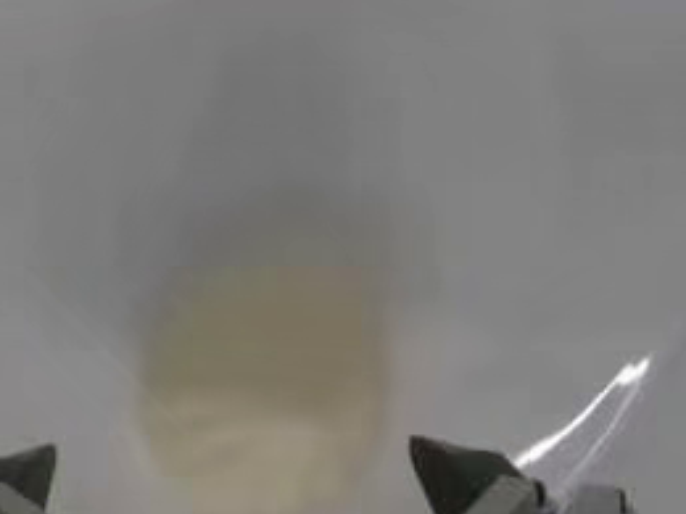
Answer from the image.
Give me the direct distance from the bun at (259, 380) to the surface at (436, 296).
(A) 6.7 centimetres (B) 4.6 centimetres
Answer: A
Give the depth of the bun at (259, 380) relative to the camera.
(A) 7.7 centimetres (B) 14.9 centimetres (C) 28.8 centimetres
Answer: C
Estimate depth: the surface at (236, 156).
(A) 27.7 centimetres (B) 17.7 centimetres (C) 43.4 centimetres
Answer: A
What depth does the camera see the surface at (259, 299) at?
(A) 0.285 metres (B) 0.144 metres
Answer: A
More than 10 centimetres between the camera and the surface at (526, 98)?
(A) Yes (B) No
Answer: A
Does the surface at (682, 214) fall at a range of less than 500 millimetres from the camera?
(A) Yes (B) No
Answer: A
